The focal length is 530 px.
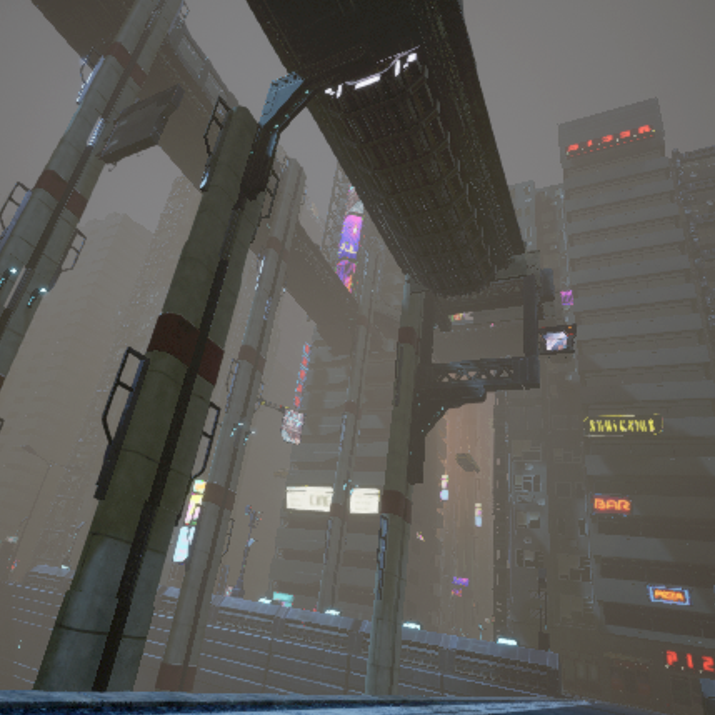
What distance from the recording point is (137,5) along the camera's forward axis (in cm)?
2712

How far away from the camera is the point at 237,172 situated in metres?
16.0

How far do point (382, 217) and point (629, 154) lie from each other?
44.6 m

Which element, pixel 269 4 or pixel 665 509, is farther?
pixel 665 509

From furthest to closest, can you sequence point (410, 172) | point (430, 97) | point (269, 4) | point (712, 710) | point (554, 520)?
1. point (554, 520)
2. point (712, 710)
3. point (410, 172)
4. point (430, 97)
5. point (269, 4)

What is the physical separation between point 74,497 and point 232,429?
50.1 meters

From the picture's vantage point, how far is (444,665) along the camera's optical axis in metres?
33.0

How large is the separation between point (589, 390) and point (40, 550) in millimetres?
68320

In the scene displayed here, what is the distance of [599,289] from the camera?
51.4 meters

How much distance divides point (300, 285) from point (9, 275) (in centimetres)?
3206

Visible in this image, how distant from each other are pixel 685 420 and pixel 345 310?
95.3 ft

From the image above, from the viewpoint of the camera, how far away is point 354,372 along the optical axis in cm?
4873

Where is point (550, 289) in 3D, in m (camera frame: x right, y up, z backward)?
(10.46, 3.84, -31.02)

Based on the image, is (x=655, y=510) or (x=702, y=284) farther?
(x=702, y=284)

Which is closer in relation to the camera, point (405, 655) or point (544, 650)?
point (544, 650)

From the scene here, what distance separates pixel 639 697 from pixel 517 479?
16214 millimetres

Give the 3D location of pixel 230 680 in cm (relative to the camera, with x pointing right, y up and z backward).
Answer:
(-907, -2261, -3684)

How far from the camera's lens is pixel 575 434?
4874 centimetres

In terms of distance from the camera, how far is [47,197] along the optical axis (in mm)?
21084

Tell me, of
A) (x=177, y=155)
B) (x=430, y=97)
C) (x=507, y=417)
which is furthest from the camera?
(x=507, y=417)

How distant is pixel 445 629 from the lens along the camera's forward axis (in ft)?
247

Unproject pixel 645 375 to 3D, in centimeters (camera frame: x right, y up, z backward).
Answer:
(2288, -140, -4625)

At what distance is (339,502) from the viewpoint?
4331 cm
